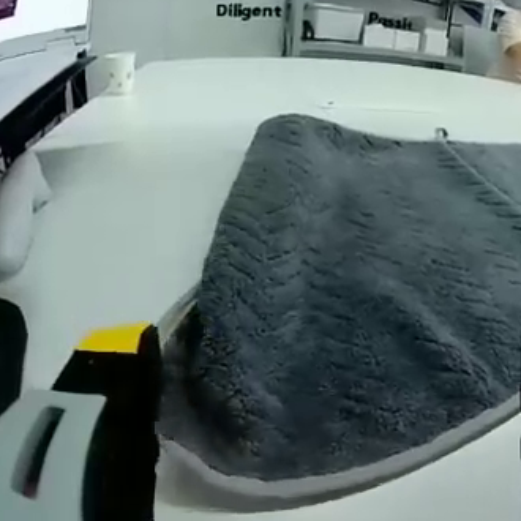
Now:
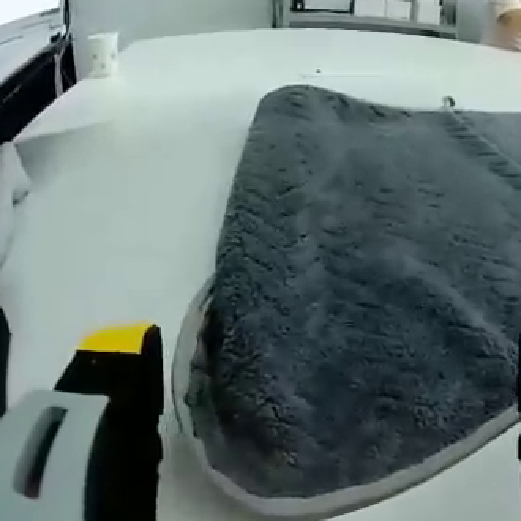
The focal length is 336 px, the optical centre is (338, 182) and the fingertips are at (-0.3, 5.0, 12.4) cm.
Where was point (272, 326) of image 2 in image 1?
[248, 327]
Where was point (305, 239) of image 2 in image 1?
[288, 254]
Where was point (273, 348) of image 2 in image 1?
[247, 346]
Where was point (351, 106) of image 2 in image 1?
[344, 135]
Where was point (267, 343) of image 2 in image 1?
[242, 342]
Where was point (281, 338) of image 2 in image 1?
[256, 339]
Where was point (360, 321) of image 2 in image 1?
[333, 331]
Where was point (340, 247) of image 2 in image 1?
[320, 263]
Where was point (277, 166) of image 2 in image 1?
[267, 188]
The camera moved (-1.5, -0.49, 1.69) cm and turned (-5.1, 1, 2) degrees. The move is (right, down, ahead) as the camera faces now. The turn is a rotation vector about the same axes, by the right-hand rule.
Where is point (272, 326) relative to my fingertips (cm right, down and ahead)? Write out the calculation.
In image 1: (248, 327)
Lens distortion: too large to triangulate
Estimated depth ≈ 14.1 cm
Right of the camera ≈ -3.0 cm
Down from the camera ≈ 6.5 cm
From the fingertips = (right, down, depth) - fingertips = (-3.0, 6.5, 14.1) - (-0.3, 5.0, 12.4) = (-2.7, 1.5, 1.7) cm
Is that point where the fingertips would close? no
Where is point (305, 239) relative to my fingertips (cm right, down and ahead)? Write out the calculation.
In image 1: (288, 254)
Lens distortion: small
Without the rotation = (288, 254) rotated by (5.1, -1, -2) degrees = (285, 225)
Parallax in x = 285 - 305 = -20 px
Pixels from centre = 285 - 338 = -53 px
Depth = (focal length * move right - pixels from centre * move ahead) / parallax = (336 * (-1.5) - (-53) * 1.69) / (-20) = (-504 - (-89.57)) / (-20) = -414.43 / (-20) = 20.7 cm
Right of the camera = (x - centre x) * depth / focal length = (305 - 338) * 20.7 / 336 = -2.0 cm
Down from the camera = (y - centre y) * depth / focal length = (239 - 182) * 20.7 / 336 = 3.5 cm
From the fingertips = (right, down, depth) - fingertips = (-2.0, 3.5, 20.7) - (-0.3, 5.0, 12.4) = (-1.7, -1.5, 8.3) cm
Is that point where the fingertips would close? no
